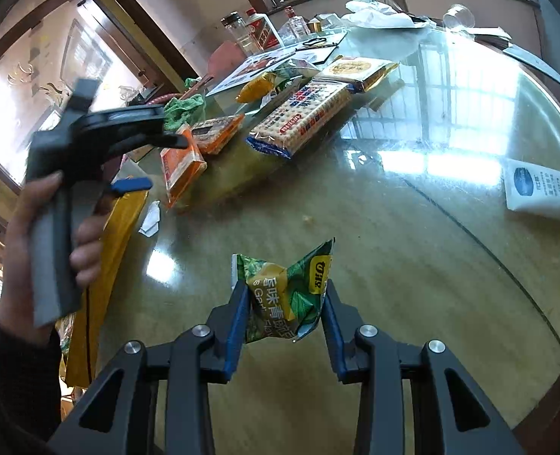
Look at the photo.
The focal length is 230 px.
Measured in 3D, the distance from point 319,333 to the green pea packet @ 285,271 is 6.1 centimeters.
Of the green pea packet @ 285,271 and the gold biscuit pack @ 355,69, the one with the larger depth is the gold biscuit pack.
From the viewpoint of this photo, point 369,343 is 6.9 centimeters away.
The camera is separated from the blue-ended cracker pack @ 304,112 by 20.3 centimeters.
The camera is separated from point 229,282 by 20.1 centimeters.
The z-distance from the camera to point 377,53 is 28.2 centimeters.
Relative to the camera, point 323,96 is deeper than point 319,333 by 6.2 centimeters.
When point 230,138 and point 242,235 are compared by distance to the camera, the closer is point 242,235.
